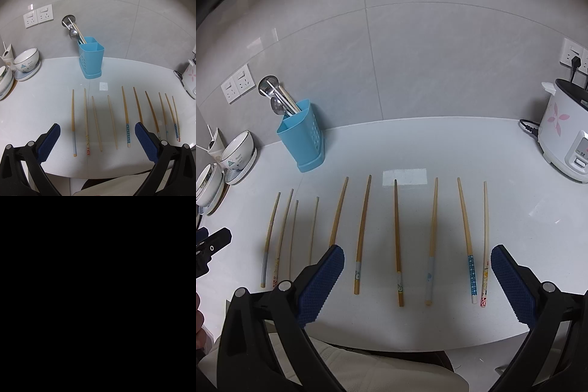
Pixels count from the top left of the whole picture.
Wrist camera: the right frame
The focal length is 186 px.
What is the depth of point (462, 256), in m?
0.293
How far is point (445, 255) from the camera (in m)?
0.296
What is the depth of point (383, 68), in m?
0.369
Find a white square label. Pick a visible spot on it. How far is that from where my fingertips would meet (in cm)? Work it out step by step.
Where the fingertips would meet: at (420, 247), depth ≈ 12.9 cm
White square label: at (404, 175), depth ≈ 38.5 cm
Ahead = object depth - fingertip depth = 38.5 - 12.9 = 25.6 cm
Right of the fingertips ≈ -3.1 cm
Down from the fingertips ≈ -8.0 cm
Distance = sqrt(ahead^2 + right^2 + down^2) = sqrt(25.6^2 + (-3.1)^2 + (-8.0)^2) = 27.0 cm
